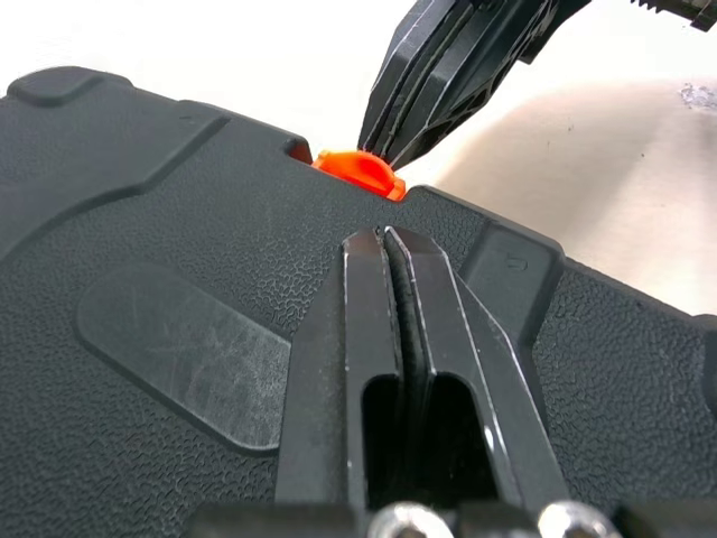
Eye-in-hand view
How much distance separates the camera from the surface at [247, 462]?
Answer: 7.8 cm
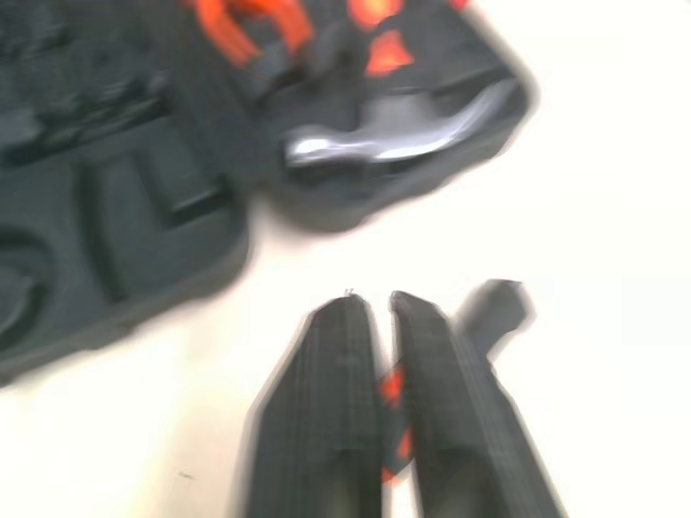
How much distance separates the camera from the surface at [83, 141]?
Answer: 18.9 cm
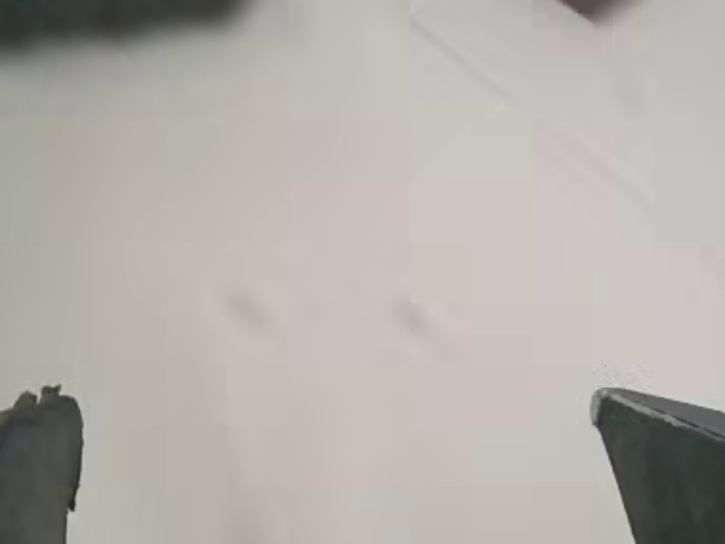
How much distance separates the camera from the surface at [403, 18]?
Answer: 34.4 cm
